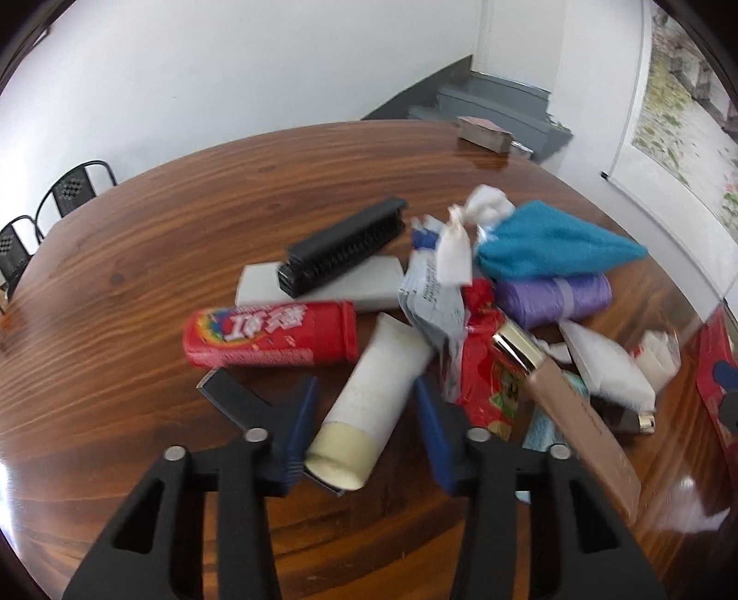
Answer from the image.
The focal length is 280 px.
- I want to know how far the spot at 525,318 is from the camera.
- ~5.7 inches
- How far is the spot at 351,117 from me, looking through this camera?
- ~57.9 inches
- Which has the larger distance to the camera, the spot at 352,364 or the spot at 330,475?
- the spot at 352,364
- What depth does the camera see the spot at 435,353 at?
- ~5.5 inches
